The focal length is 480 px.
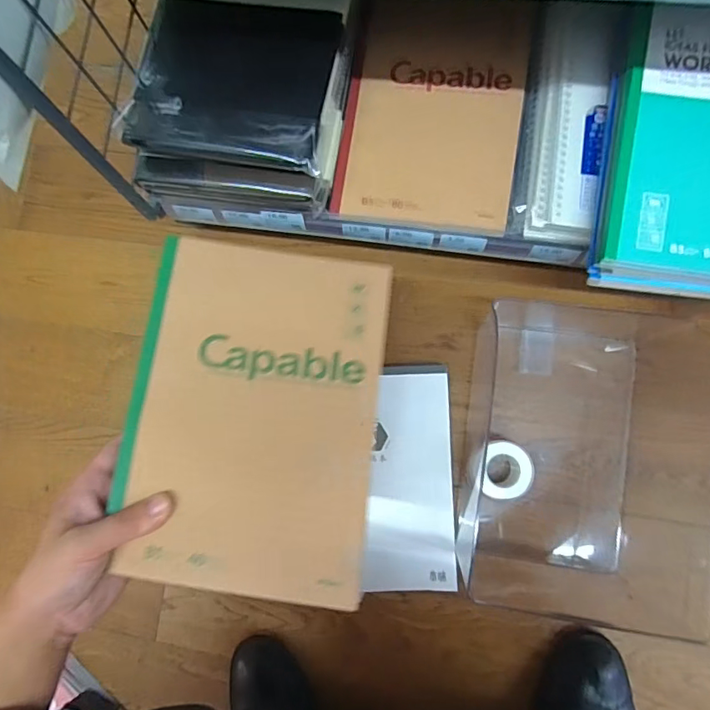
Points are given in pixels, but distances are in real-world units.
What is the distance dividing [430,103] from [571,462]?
424 mm

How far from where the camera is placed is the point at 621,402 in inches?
22.36

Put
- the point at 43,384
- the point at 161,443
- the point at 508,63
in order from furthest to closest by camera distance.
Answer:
the point at 43,384 → the point at 508,63 → the point at 161,443

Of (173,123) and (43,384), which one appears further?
(43,384)

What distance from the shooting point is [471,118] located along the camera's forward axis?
1.696 ft

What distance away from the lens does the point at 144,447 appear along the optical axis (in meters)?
0.33

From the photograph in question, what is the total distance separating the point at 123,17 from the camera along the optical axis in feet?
1.49

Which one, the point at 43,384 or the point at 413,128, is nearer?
the point at 413,128

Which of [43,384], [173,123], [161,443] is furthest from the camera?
[43,384]

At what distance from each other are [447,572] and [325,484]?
0.957 ft

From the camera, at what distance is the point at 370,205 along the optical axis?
50.9 cm

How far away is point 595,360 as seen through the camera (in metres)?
0.57

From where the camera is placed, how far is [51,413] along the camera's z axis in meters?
0.62

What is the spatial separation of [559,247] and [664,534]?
1.129 ft

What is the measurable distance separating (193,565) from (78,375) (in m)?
0.44

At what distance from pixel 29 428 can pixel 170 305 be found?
418 mm

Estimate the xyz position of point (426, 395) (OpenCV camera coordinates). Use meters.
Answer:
(0.082, 0.048, 0.563)

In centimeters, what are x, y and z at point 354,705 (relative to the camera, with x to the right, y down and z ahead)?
(-0.1, 40.2, 53.0)

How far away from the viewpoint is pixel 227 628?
561 mm

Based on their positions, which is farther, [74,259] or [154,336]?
[74,259]

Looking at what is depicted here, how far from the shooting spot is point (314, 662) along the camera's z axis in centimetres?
54.7

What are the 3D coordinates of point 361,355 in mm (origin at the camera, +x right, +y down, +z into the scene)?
(4, 1, 361)

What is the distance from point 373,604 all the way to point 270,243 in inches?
18.32
